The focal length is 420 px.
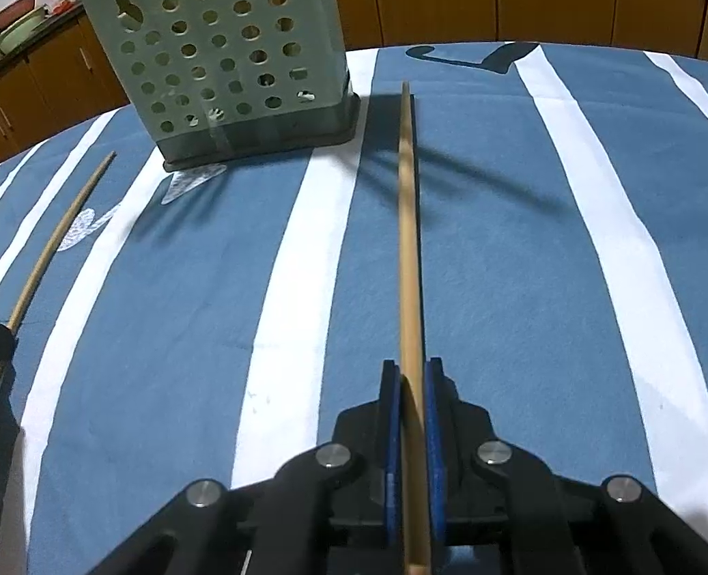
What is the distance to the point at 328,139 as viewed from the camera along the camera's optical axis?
0.229m

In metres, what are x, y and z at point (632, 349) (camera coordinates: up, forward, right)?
(-0.023, 0.122, 0.096)

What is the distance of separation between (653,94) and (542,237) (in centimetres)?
18.5

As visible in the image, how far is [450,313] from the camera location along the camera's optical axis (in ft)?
0.488

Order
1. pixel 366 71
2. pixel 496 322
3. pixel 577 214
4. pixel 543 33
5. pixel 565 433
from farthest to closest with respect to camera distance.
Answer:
1. pixel 543 33
2. pixel 366 71
3. pixel 577 214
4. pixel 496 322
5. pixel 565 433

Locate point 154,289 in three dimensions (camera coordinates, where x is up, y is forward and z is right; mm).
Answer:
(-2, 190, -98)

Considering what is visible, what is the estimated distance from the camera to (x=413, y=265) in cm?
16.1

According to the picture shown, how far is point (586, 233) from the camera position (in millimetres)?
158

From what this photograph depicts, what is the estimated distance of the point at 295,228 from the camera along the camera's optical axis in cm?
19.4

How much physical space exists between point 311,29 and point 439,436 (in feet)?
0.616

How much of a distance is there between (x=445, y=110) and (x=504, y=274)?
129mm

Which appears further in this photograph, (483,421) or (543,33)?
(543,33)

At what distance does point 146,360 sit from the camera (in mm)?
164

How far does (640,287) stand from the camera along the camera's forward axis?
13.6cm

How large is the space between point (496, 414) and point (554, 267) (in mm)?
66

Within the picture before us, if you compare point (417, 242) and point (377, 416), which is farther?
point (417, 242)

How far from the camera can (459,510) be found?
0.064 m

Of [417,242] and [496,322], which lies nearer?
[496,322]

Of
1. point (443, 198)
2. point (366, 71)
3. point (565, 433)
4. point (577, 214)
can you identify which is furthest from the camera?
point (366, 71)

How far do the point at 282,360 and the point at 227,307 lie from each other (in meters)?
0.039

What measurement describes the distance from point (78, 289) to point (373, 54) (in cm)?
27.6

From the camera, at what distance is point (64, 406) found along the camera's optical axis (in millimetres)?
158

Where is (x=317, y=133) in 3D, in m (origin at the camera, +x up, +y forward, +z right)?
(0.088, 0.230, -0.022)
